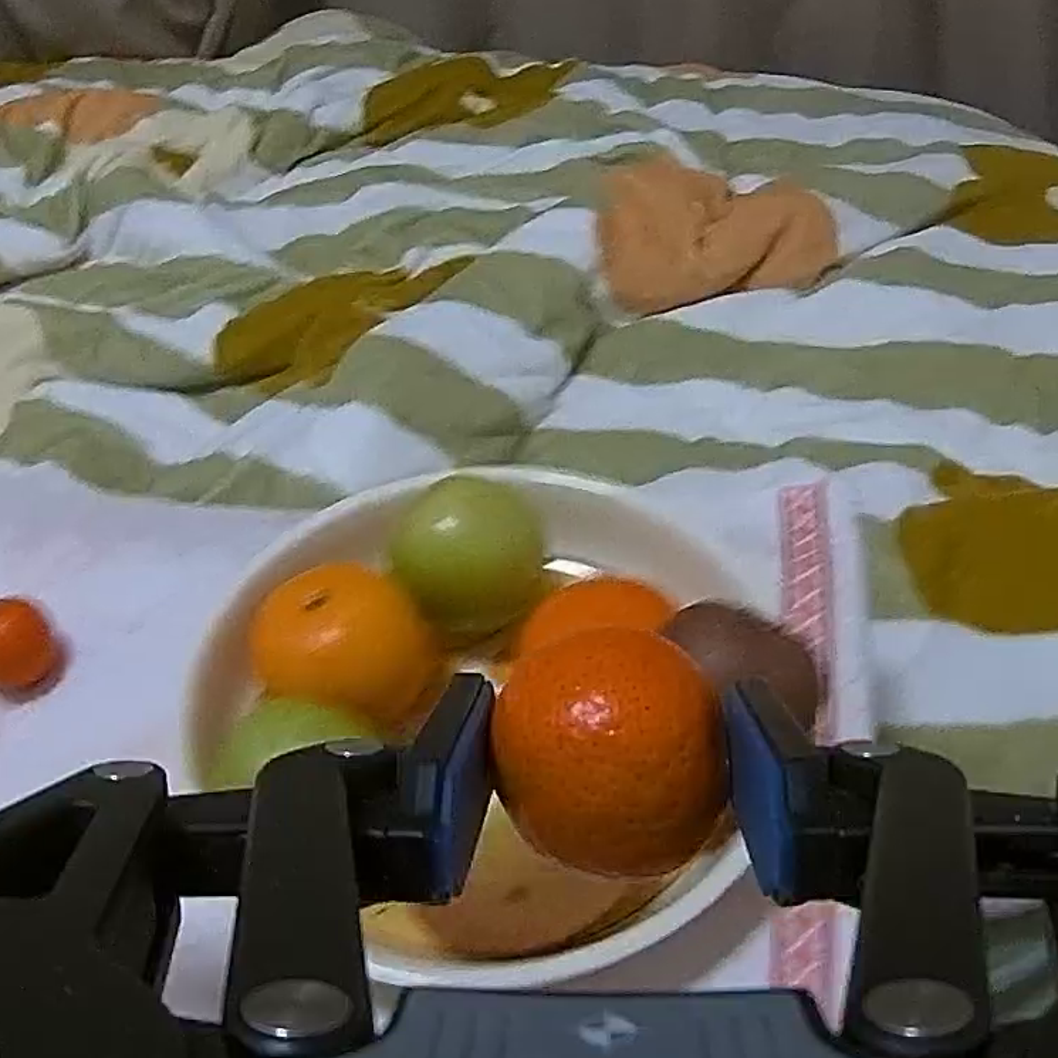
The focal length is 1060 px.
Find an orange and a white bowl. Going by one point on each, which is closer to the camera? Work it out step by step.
Orange: at (607, 727), depth ≈ 12.4 cm
White bowl: at (591, 521), depth ≈ 39.3 cm
Comparison: 12.4 < 39.3
Closer to the camera: orange
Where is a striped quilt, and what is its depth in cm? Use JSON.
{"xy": [16, 259], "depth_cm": 94.1}
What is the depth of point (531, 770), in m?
0.125
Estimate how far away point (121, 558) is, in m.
0.411
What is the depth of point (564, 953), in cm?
26.1
